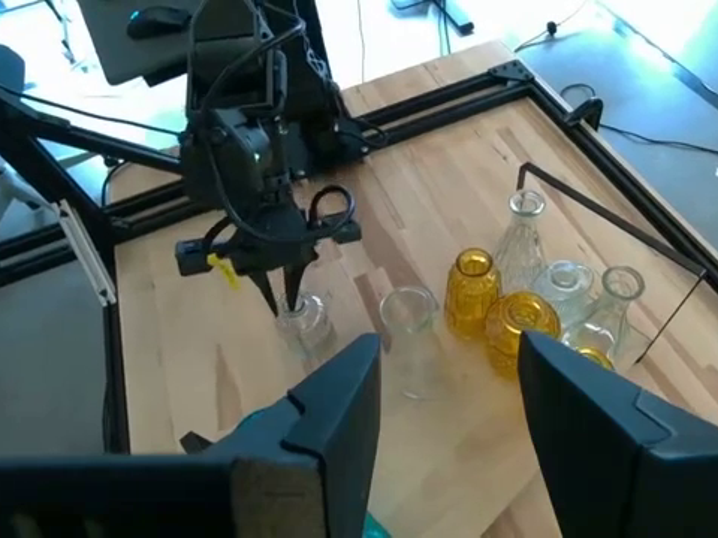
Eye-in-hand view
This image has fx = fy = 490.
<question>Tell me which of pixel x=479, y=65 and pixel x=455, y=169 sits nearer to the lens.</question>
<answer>pixel x=455, y=169</answer>
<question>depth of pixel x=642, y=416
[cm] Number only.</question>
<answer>6.3</answer>
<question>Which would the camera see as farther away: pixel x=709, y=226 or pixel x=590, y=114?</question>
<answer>pixel x=709, y=226</answer>
